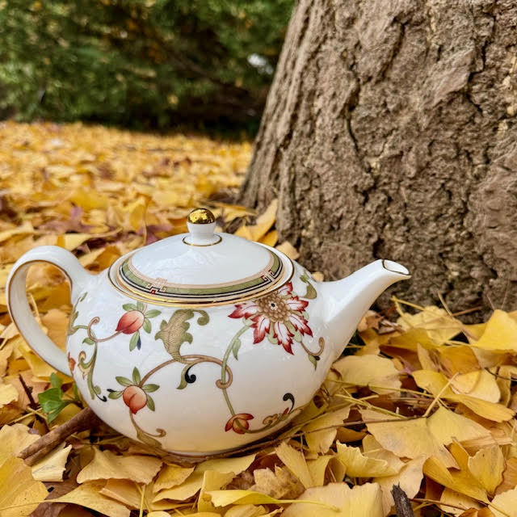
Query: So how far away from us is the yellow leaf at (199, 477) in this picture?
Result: roughly 17.7 inches
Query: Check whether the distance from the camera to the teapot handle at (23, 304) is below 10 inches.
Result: nope
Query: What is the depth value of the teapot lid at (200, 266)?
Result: roughly 17.4 inches
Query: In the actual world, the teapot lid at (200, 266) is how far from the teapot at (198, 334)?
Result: roughly 1.6 inches
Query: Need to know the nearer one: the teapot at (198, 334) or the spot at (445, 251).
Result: the teapot at (198, 334)
